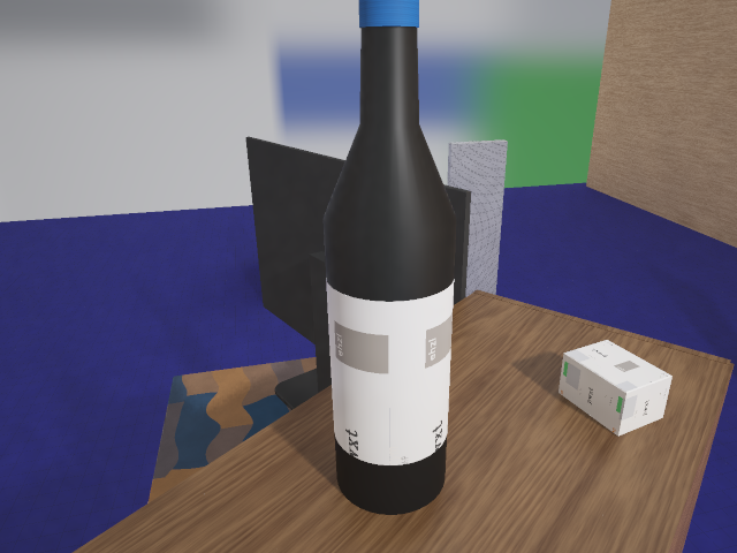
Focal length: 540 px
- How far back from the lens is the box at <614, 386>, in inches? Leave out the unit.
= 15.7
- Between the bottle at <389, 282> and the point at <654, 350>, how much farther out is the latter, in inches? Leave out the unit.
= 9.4
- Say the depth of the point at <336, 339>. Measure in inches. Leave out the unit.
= 12.4
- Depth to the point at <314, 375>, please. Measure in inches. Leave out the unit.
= 40.8
